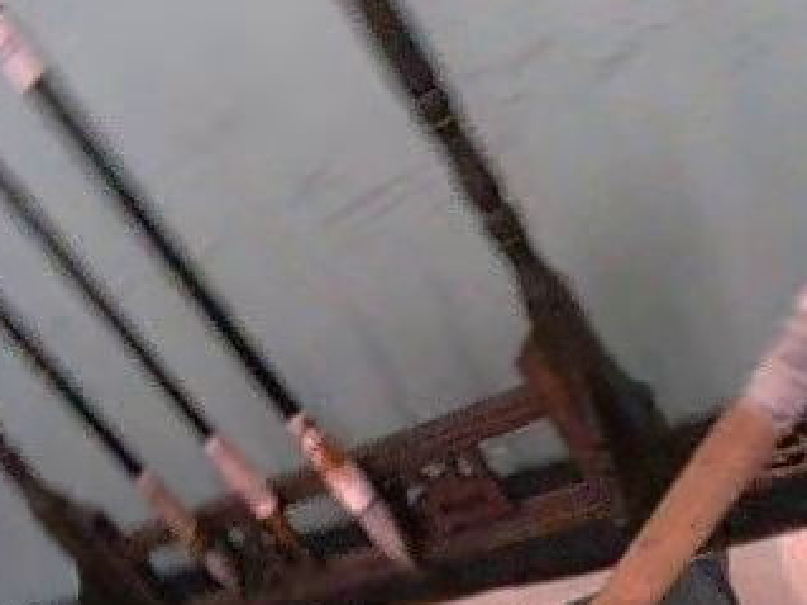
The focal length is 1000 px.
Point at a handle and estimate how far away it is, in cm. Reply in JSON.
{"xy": [803, 363], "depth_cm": 20.7}
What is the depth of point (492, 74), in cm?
38.8
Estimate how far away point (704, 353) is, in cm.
43.9
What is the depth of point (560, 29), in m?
0.37
